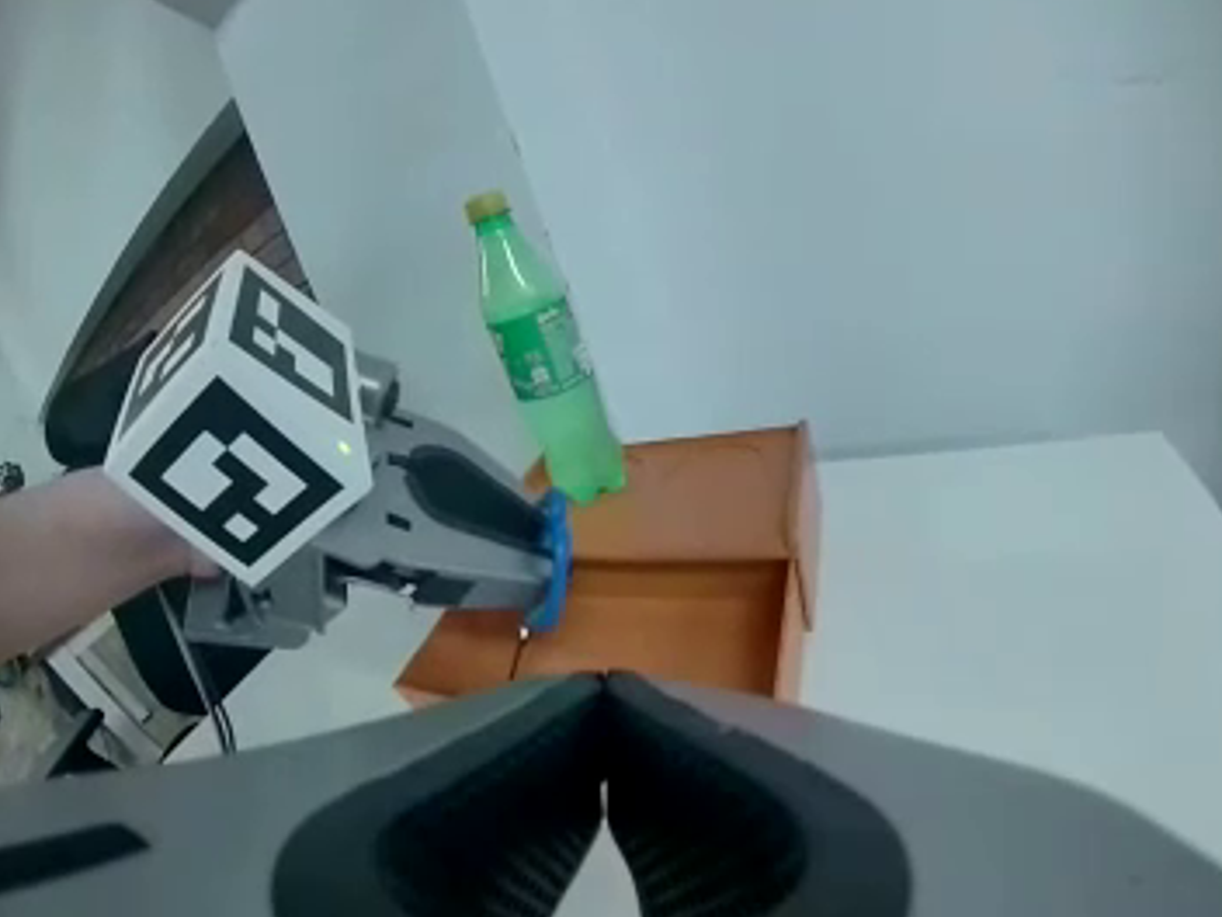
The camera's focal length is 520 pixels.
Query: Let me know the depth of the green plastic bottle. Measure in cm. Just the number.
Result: 34.6
